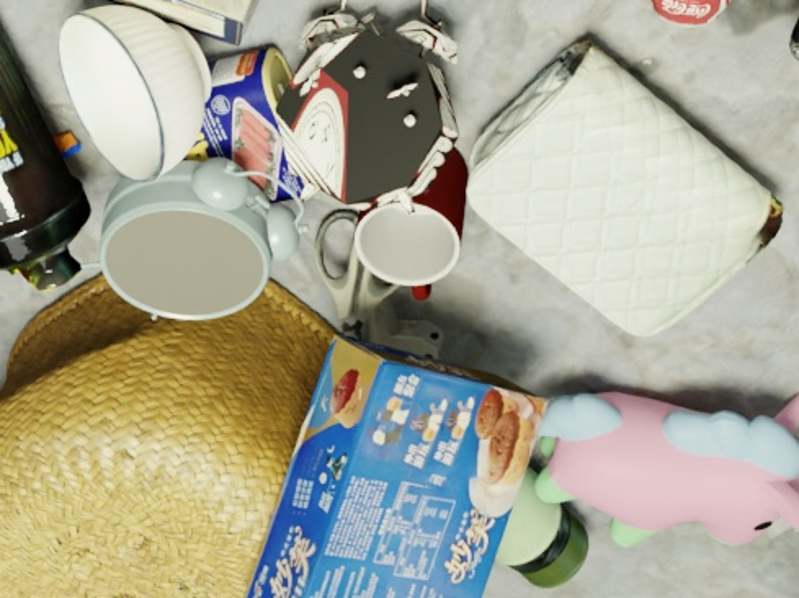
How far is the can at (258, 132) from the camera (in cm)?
105.3
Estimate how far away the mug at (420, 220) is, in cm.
106.1
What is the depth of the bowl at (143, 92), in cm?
97.4
